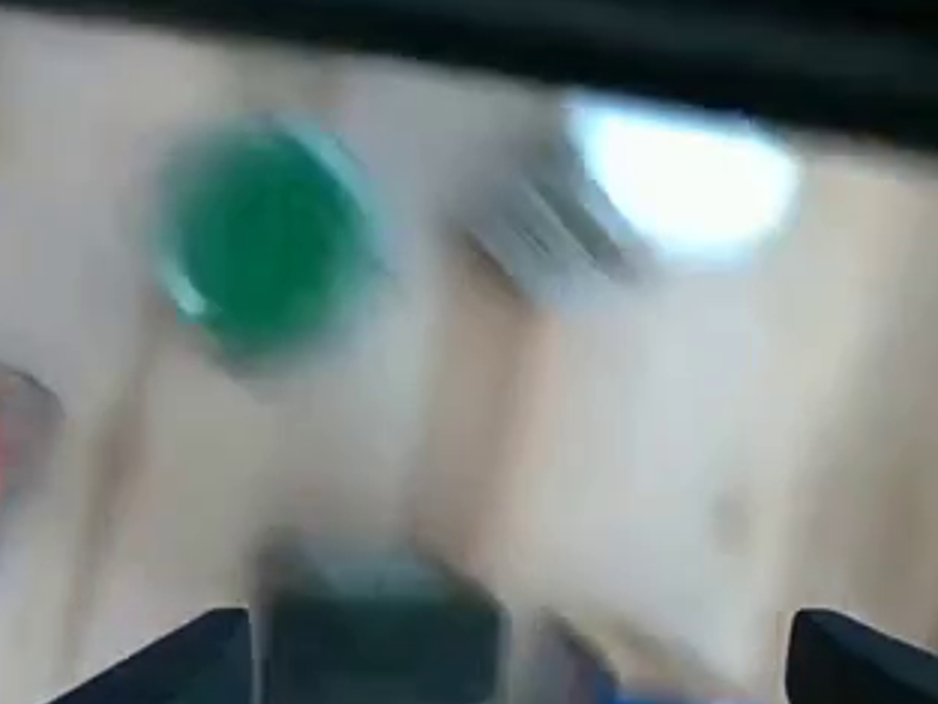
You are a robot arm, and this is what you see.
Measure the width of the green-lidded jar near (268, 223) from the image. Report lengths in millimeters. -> 41mm.
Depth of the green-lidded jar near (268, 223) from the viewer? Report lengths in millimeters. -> 182mm.
